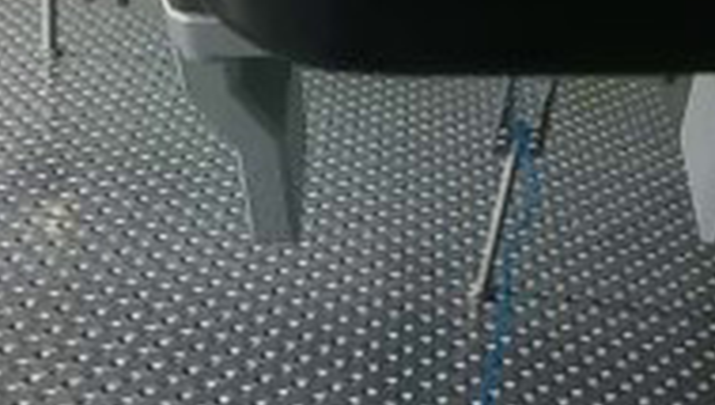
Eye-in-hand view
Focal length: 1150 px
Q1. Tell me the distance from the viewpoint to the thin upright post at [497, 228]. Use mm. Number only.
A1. 711

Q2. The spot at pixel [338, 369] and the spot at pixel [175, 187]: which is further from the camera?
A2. spot at pixel [175, 187]

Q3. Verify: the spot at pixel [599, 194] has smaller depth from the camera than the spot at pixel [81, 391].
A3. no

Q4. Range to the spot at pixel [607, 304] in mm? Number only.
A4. 741

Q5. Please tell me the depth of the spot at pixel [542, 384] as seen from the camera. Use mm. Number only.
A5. 670

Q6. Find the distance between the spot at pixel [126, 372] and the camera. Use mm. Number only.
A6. 635

